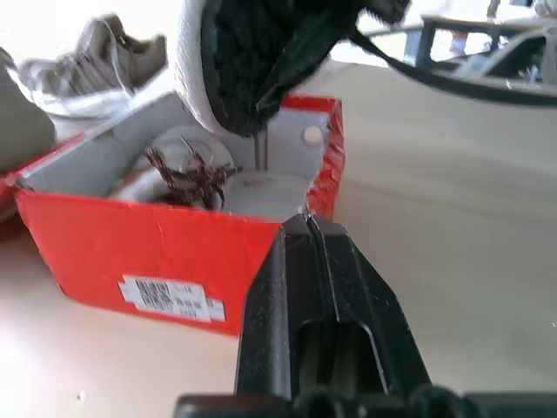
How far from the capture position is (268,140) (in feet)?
0.973

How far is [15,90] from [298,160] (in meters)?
0.274

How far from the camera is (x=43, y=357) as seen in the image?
0.169 meters

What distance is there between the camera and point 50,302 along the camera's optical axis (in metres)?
0.197

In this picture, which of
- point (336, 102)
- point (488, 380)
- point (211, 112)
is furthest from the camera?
point (336, 102)

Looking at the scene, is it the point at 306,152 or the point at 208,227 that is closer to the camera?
the point at 208,227

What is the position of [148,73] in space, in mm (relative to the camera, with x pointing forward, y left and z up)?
(416, 155, 168)

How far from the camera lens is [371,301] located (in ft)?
0.205

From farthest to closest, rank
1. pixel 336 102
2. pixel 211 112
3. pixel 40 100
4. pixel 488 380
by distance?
pixel 40 100 > pixel 336 102 > pixel 488 380 > pixel 211 112

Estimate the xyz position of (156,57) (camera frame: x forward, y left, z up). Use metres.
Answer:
(0.418, 0.146, 0.189)

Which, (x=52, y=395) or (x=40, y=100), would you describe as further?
(x=40, y=100)

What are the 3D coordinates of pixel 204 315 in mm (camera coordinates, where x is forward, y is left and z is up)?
(181, 38, -56)

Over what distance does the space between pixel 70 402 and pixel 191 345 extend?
5.7cm

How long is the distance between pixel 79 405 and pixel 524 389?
20.8 centimetres

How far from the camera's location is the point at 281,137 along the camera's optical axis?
294 millimetres

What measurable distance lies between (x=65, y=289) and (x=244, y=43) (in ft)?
0.540

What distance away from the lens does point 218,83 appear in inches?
5.21

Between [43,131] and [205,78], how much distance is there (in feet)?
0.952

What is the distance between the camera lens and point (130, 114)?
237 millimetres

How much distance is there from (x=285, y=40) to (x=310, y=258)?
0.106 m

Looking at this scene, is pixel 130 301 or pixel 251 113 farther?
pixel 130 301

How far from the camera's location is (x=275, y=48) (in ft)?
0.463

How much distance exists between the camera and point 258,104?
0.153m
